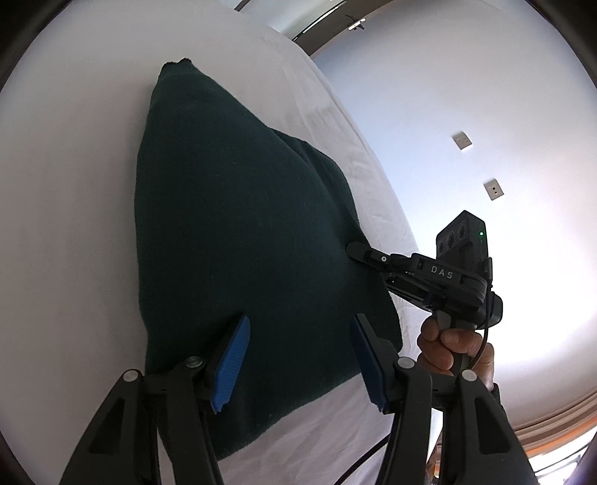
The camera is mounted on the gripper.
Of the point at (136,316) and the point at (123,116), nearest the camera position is the point at (136,316).
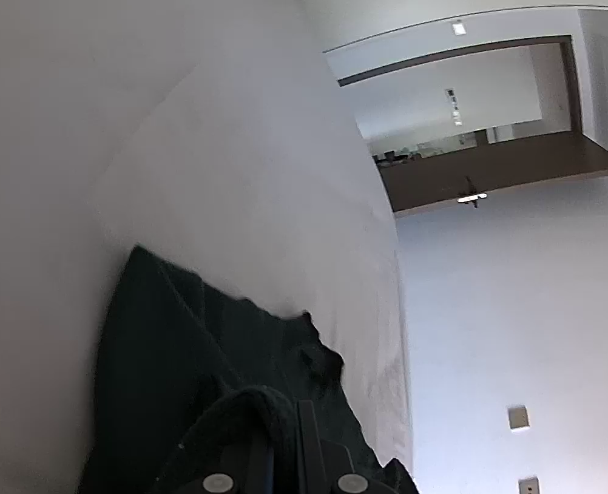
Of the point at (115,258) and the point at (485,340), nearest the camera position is the point at (115,258).
